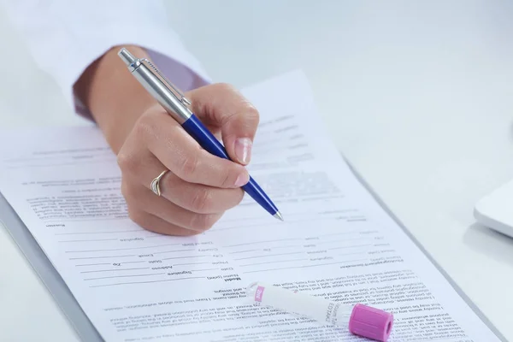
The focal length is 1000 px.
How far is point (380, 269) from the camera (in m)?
0.550
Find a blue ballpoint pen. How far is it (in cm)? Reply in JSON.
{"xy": [188, 118], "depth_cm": 53.1}
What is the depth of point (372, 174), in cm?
64.8
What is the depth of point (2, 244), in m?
0.556
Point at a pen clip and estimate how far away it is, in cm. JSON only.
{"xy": [168, 83], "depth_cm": 52.5}
